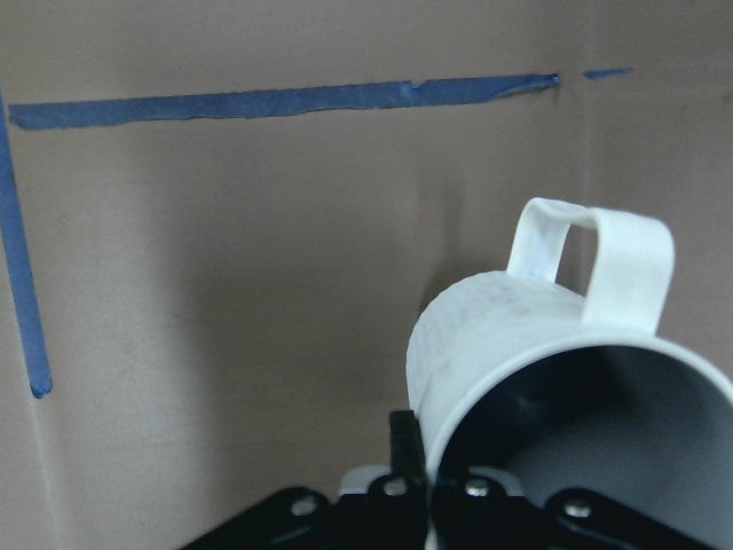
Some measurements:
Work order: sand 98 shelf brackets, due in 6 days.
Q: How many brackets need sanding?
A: The work order says 98 shelf brackets.
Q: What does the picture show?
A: A black gripper is at the rim of a white mug with a dark interior, lying on a brown cardboard-like surface marked with strips of blue tape.
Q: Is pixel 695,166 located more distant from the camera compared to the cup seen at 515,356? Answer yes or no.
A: yes
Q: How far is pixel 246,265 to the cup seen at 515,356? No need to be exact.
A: 5 in
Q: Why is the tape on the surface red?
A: The tape isn't red; it's blue.
